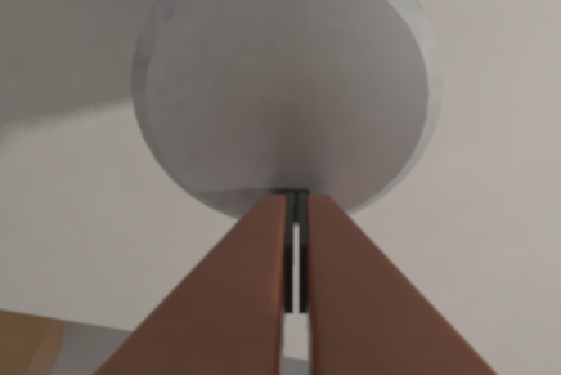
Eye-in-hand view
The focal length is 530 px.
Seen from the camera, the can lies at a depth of 10.6 cm.
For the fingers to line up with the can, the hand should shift 0.2 cm to the left.
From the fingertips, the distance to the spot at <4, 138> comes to 18.9 cm.
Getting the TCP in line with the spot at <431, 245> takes 7.1 cm to the right and 10.5 cm down.
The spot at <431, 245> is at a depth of 27.6 cm.
